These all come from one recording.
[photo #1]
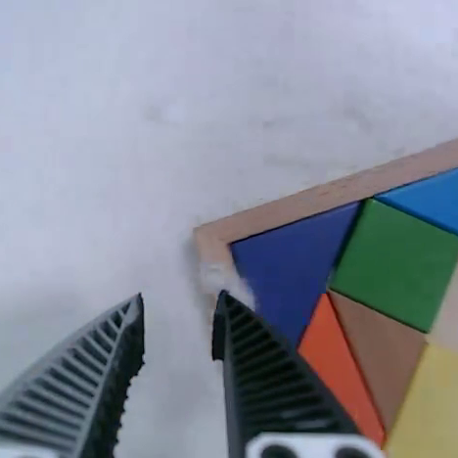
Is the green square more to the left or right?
Right.
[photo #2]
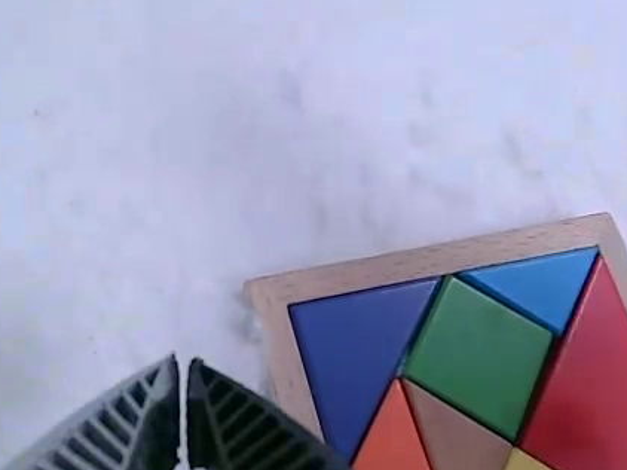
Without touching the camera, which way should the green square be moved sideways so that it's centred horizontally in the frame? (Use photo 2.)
Left.
